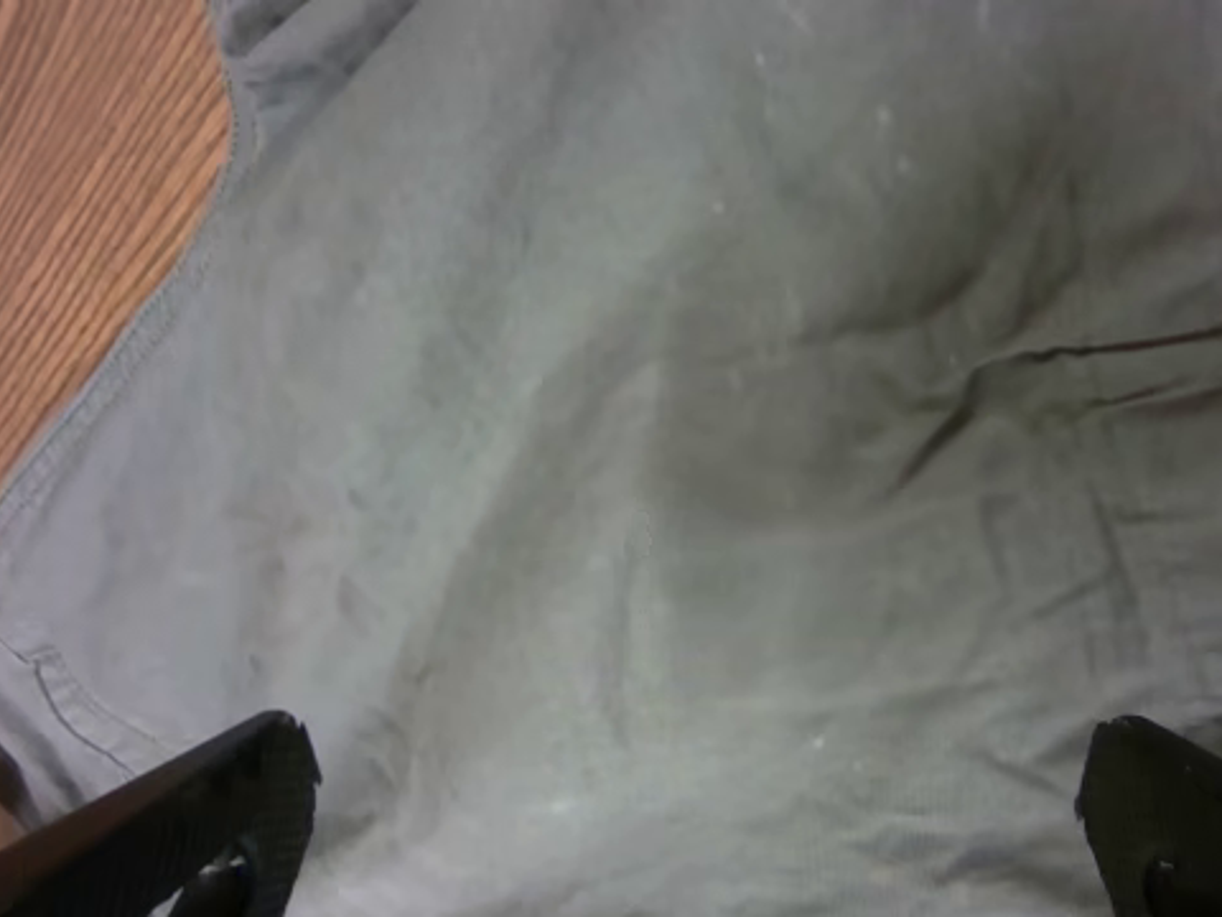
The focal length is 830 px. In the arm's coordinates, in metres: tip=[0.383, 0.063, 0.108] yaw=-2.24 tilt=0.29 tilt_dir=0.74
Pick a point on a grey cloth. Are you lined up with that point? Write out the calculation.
Grey cloth: at (787, 396)
Where the gripper would land: (838, 426)
Error right in the picture: about -0.013 m
Error up in the picture: about 0.006 m
Picture right, in the arm's axes = (cos(yaw), sin(yaw)) = (cos(-2.24), sin(-2.24)) = (-0.620, -0.784)
Picture up, in the arm's axes = (-sin(yaw), cos(yaw)) = (0.784, -0.620)
Move = error right * picture right + error up * picture up = -0.013 * (-0.620, -0.784) + 0.006 * (0.784, -0.620) = (0.013, 0.006) m
New position = tip + move = (0.383, 0.063) + (0.013, 0.006) = (0.396, 0.069) m
Distance to move = sqrt(0.013^2 + 0.006^2) = 0.014 m
Lined up (within 0.02 m)? 0.014 < 0.02, so yes
